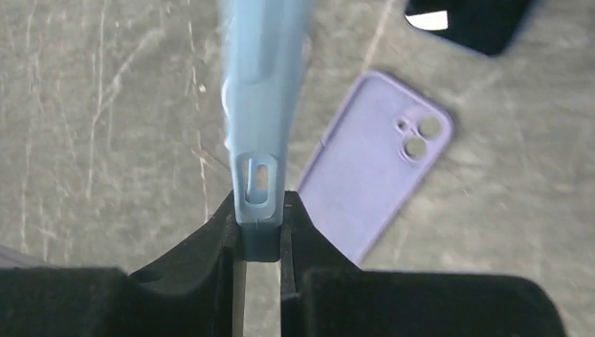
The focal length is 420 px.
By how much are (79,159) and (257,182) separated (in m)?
0.482

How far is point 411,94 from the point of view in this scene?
0.284 meters

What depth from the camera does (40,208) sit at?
0.578 metres

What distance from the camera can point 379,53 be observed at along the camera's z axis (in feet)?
0.968

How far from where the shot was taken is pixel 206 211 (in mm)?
417

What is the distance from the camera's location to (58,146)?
0.518 meters

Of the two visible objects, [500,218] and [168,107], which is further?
[168,107]

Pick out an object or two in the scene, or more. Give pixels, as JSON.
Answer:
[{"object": "pale-blue case", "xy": [264, 33]}]

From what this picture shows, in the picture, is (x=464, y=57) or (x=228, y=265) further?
(x=464, y=57)

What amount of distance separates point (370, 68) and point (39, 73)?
43.0 centimetres

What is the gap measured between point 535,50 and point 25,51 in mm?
559

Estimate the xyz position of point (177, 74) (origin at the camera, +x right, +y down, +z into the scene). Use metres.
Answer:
(-0.116, -0.091, 0.392)

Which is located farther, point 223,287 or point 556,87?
point 556,87

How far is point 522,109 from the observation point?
262 mm

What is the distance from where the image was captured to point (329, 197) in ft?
1.123

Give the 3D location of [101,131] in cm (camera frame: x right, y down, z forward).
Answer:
(-22.7, -4.3, 46.9)

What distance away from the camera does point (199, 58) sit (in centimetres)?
37.4

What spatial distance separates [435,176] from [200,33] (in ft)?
0.772
